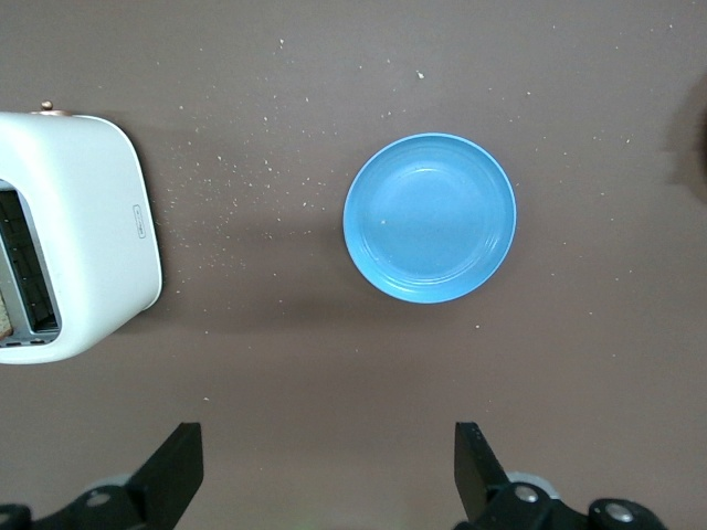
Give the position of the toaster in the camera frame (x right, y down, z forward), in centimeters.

(-24.6, -0.4, 37.5)

